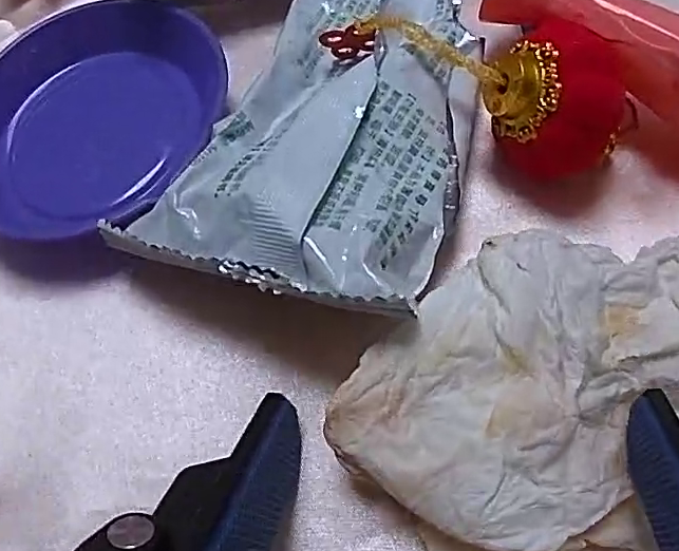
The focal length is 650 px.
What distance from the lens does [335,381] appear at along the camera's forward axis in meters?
0.134

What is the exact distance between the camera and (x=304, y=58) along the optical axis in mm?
150

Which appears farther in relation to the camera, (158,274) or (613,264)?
(158,274)

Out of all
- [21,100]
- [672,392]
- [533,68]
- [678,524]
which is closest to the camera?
[678,524]

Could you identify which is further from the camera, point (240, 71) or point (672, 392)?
point (240, 71)

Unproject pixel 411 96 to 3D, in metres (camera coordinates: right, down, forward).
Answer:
(0.015, -0.038, 0.135)

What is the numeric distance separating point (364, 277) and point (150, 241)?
46mm

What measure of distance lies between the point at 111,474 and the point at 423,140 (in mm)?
96

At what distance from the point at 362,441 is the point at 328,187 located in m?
0.047

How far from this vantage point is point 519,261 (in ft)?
0.375

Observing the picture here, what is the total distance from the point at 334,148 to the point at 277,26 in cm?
7.2

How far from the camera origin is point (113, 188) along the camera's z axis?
15.5cm

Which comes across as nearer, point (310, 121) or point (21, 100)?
point (310, 121)

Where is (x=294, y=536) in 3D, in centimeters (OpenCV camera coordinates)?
(-1.0, 5.1, 12.0)

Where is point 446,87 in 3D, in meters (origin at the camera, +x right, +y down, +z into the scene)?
(0.024, -0.043, 0.143)

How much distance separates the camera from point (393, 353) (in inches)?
4.38

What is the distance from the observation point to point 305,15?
16.2 centimetres

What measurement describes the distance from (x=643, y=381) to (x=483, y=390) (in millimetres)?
31

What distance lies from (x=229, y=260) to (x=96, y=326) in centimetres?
4.4

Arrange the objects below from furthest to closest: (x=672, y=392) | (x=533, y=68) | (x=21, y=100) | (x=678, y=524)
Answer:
1. (x=21, y=100)
2. (x=533, y=68)
3. (x=672, y=392)
4. (x=678, y=524)

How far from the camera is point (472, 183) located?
153mm

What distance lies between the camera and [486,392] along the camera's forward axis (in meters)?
0.107

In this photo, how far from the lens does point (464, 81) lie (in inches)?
5.88
